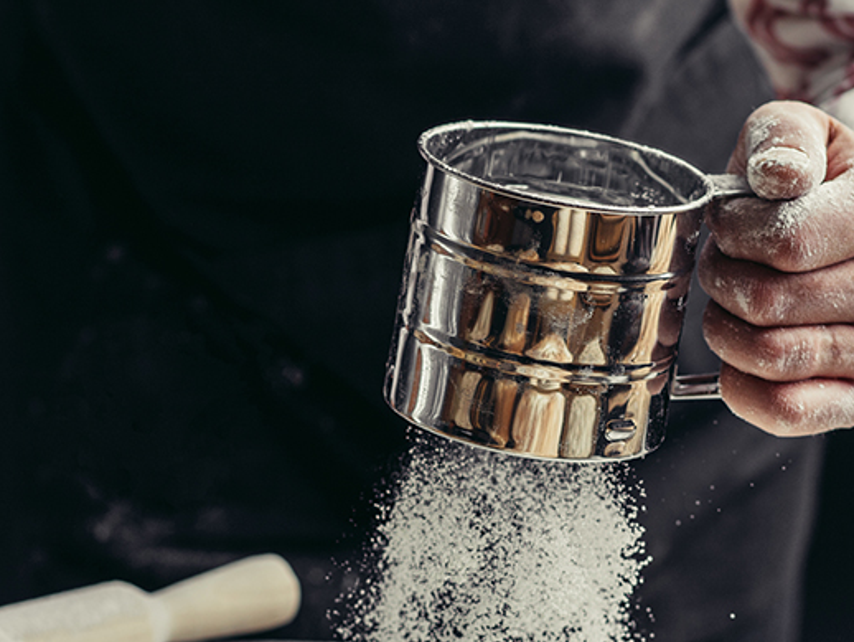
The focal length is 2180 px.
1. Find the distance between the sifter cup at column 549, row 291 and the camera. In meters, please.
about 0.700 m
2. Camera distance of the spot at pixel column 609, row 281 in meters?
about 0.705 m
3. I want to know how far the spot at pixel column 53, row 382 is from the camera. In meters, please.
about 1.110 m
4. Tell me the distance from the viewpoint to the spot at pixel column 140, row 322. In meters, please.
about 1.084 m
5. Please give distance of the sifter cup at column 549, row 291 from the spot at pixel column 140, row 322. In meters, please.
about 0.423 m
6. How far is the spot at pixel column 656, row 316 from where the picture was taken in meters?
about 0.723 m
